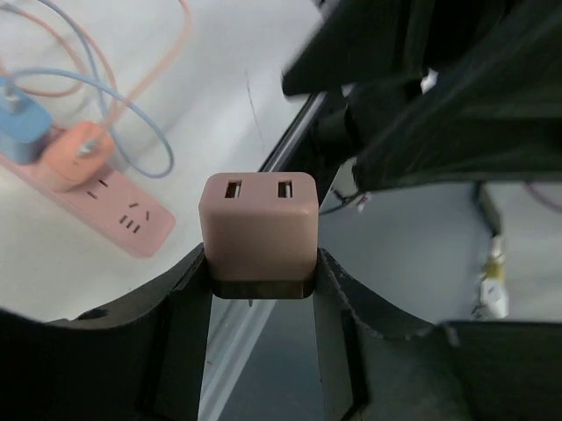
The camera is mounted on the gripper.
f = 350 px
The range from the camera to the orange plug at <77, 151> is 22 centimetres.
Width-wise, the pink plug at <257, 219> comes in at 4 centimetres.
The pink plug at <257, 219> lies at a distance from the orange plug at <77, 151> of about 16 centimetres.
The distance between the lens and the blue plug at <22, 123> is 20 centimetres.
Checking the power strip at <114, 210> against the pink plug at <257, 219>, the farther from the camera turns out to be the power strip.
